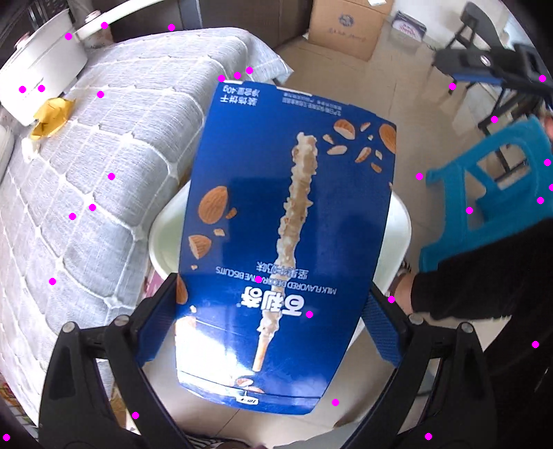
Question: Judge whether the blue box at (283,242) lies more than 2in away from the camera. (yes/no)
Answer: Yes.

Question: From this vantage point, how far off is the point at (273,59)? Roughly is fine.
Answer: 10in.

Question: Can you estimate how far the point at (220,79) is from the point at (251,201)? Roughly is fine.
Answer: 8in.

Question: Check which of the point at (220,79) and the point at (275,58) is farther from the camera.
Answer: The point at (275,58).

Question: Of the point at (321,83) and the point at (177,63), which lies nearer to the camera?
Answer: The point at (177,63).

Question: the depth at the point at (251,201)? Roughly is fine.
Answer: 3in.

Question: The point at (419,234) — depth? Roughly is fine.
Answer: 18in.

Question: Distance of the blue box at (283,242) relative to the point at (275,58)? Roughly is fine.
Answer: 13in.

